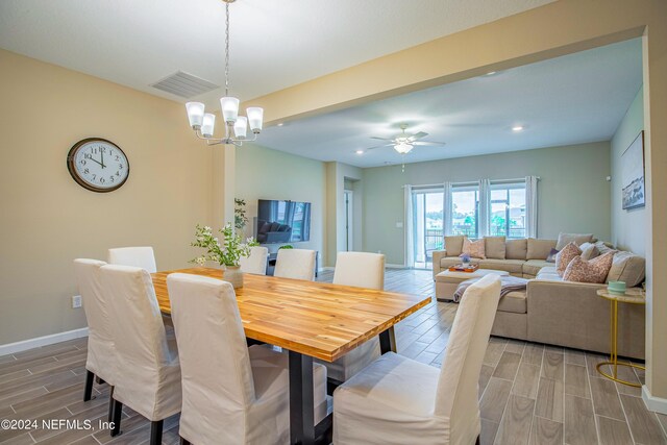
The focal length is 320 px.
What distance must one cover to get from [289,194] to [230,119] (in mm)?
4554

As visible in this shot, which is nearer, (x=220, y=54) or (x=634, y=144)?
(x=220, y=54)

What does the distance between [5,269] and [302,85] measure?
3314 mm

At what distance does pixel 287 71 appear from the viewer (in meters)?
3.28

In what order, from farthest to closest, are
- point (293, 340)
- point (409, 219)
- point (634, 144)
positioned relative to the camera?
point (409, 219), point (634, 144), point (293, 340)

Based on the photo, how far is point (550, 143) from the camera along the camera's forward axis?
20.5 ft

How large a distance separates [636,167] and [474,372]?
3.81 m

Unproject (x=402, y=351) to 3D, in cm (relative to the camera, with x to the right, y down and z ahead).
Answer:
(65, 120, 301)

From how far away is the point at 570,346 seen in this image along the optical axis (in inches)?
120

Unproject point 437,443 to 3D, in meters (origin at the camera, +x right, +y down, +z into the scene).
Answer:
(0.39, 0.84, 1.23)

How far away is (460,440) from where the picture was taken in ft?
4.29

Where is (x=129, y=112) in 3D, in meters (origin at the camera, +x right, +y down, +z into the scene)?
(-2.34, -1.27, 3.71)

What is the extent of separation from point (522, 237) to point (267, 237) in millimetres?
5435

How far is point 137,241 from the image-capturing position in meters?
3.79

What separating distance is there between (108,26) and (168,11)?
584 mm

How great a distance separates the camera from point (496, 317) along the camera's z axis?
11.1ft

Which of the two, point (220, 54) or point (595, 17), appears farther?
point (220, 54)

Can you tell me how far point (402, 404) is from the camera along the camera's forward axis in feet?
4.32

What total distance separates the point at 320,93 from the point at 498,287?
2.75 metres

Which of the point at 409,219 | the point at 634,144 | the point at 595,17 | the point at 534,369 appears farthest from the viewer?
the point at 409,219

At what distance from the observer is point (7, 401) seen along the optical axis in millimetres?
2162

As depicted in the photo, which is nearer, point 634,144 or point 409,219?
point 634,144

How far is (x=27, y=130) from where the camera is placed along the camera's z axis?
3.02 meters
